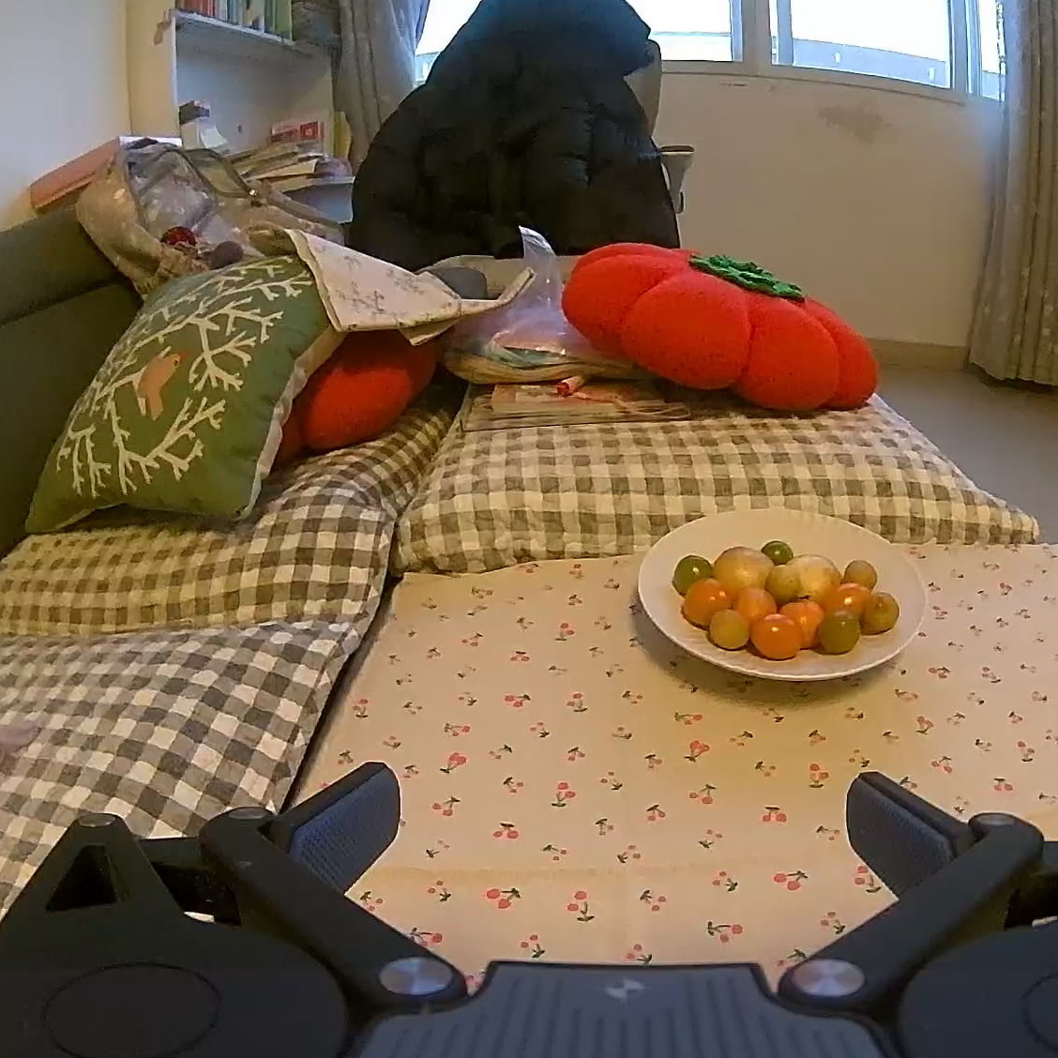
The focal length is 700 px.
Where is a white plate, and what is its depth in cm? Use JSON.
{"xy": [746, 527], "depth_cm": 57.5}
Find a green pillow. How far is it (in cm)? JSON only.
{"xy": [177, 421], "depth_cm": 52.0}
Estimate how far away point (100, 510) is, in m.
0.628
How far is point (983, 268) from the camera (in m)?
2.132
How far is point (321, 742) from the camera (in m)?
0.447
